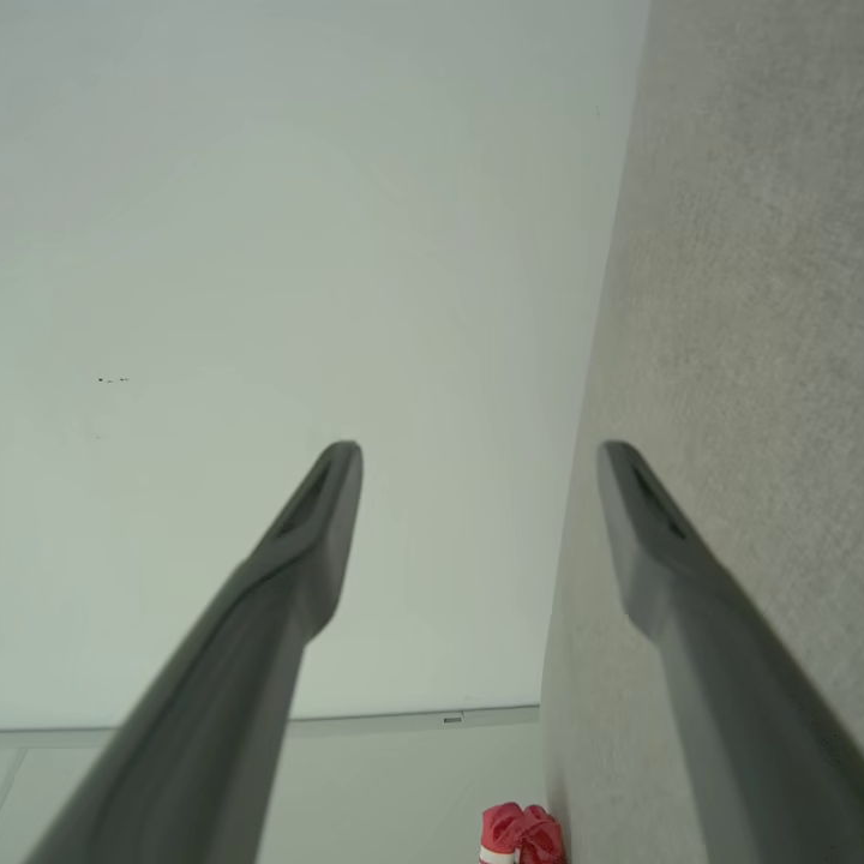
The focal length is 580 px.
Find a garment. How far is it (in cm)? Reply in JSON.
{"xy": [522, 834], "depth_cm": 49.5}
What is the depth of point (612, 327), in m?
0.388
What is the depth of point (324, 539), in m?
0.090
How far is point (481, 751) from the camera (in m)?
1.103
